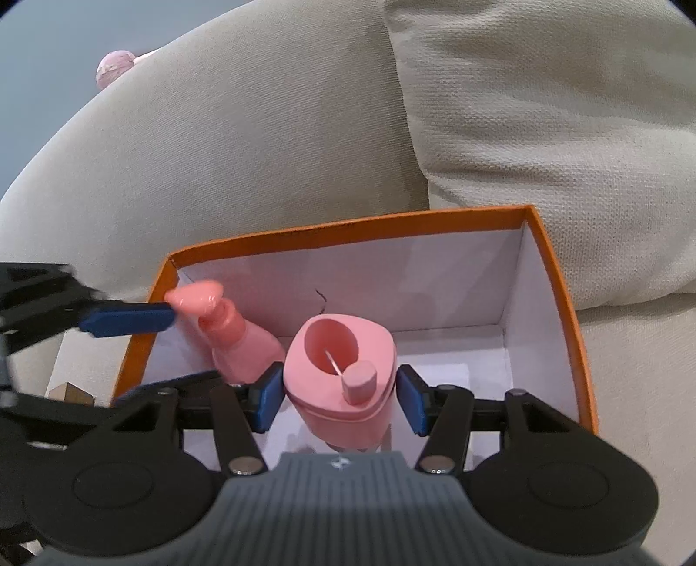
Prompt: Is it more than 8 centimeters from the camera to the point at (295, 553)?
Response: no

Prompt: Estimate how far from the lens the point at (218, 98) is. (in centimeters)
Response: around 25.0 centimeters

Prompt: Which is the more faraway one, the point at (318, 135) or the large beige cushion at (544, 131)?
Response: the point at (318, 135)

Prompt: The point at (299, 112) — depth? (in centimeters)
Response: around 25.3 centimeters

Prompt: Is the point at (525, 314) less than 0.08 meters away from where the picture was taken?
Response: no

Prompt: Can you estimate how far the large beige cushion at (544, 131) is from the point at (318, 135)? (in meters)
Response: around 0.186 meters

